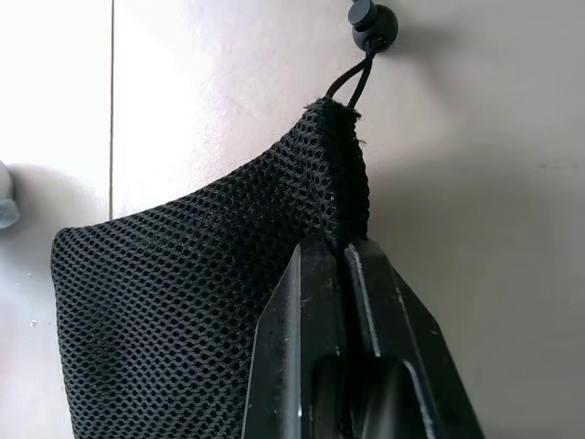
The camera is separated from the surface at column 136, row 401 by 13 cm.
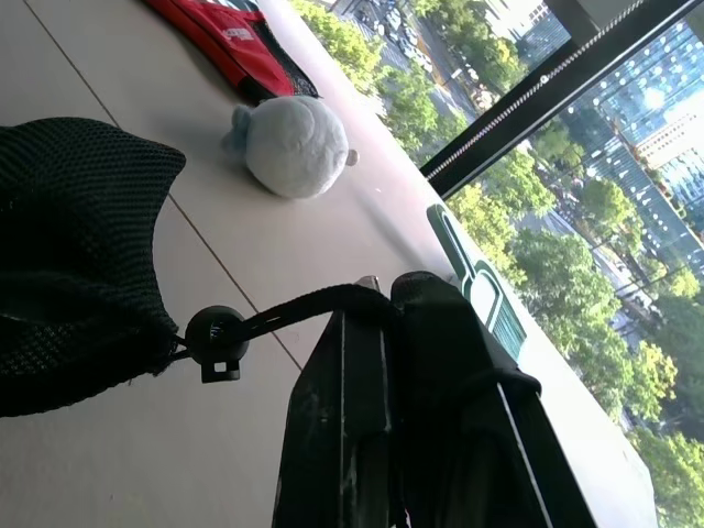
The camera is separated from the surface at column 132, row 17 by 35 cm.
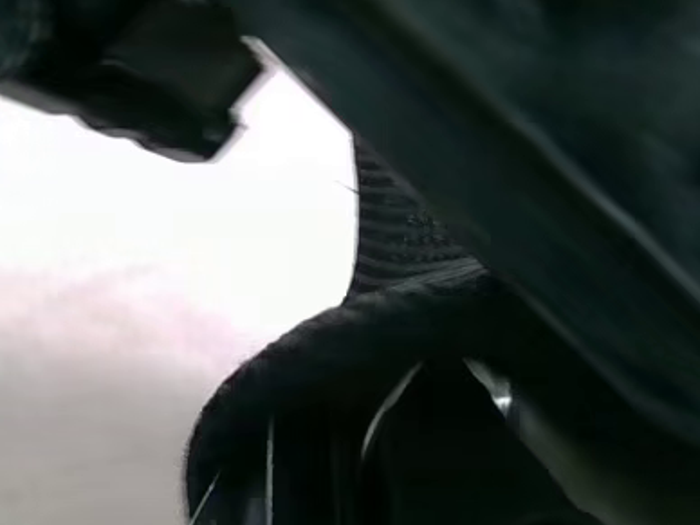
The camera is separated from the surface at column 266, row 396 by 7 cm.
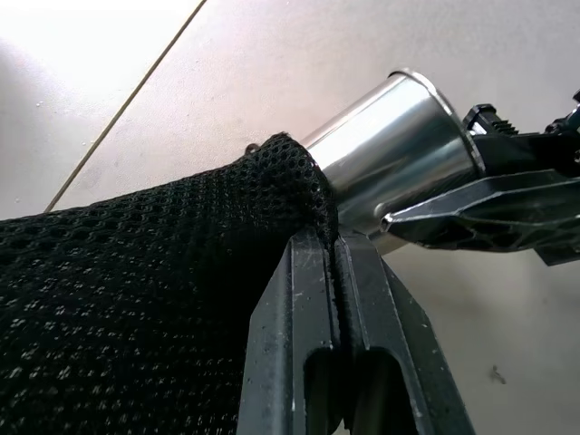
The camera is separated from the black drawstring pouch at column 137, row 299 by 8 cm.
